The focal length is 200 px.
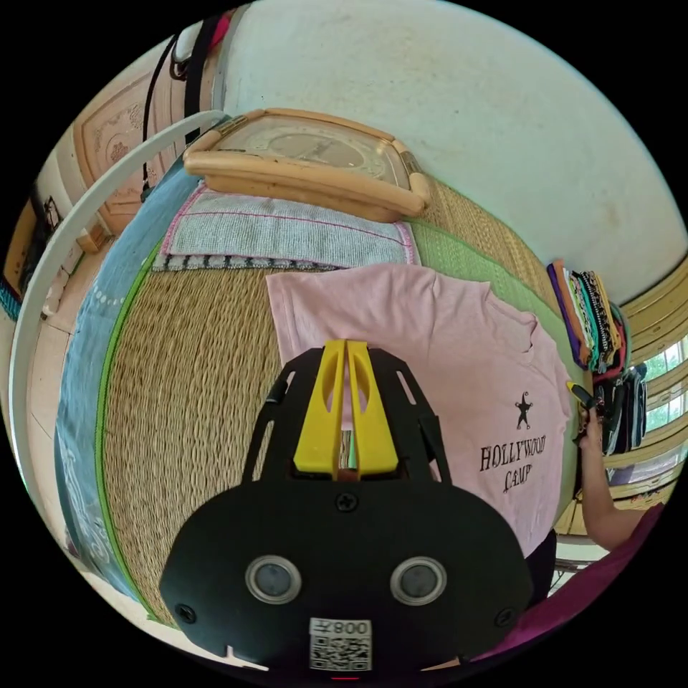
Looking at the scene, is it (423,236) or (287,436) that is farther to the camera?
(423,236)

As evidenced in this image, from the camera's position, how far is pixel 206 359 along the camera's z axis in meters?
0.18

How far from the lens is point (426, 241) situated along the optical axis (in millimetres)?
343

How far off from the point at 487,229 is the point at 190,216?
752mm

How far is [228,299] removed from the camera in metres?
0.21

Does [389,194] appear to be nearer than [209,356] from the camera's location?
No

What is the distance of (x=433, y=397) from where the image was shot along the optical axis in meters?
0.26

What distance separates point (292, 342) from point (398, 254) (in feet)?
0.67

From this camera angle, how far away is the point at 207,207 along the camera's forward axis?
0.20 metres

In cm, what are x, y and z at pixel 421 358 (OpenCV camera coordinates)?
(9.9, 1.1, 26.1)

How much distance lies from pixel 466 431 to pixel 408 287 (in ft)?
0.77

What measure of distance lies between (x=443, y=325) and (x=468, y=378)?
0.10 metres

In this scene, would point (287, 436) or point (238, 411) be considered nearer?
point (287, 436)

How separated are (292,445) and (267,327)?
0.17m

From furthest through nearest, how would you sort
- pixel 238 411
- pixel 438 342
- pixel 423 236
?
pixel 423 236 → pixel 438 342 → pixel 238 411

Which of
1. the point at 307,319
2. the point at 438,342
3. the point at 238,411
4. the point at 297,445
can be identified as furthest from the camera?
the point at 438,342

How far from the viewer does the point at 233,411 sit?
0.18 m

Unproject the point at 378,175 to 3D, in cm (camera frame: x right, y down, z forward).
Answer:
(5.9, -34.1, 30.3)

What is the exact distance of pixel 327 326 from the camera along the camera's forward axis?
225 mm

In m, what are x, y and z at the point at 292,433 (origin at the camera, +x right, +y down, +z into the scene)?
(-0.021, 0.031, 0.070)

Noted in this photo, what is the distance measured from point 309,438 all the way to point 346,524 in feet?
0.11

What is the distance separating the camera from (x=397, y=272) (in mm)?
271

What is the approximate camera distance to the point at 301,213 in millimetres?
243
